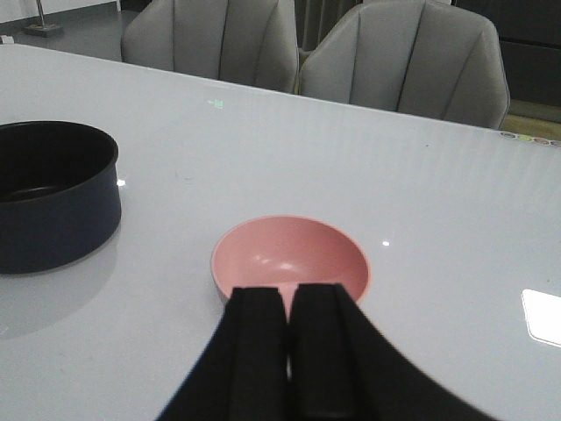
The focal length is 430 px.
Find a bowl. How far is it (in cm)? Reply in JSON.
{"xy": [283, 252], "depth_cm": 42.5}
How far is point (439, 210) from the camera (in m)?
0.56
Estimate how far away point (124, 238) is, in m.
0.47
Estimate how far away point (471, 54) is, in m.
0.99
